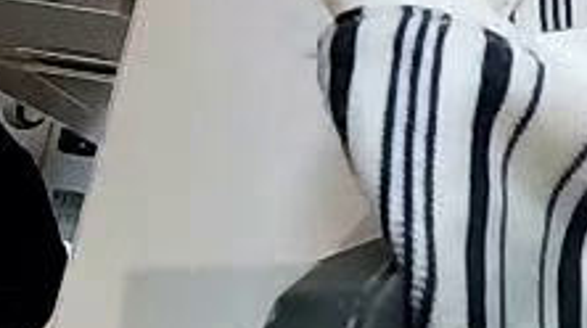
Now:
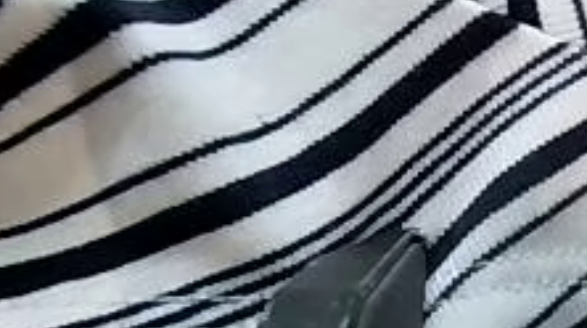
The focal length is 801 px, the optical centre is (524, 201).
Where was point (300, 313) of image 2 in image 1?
on the gripper
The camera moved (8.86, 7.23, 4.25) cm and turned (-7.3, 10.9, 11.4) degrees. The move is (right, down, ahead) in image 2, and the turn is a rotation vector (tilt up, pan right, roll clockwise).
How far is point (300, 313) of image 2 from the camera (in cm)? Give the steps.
Match in image 1: it moves with the camera, so can't triangulate
Estimated depth ≈ 7.5 cm
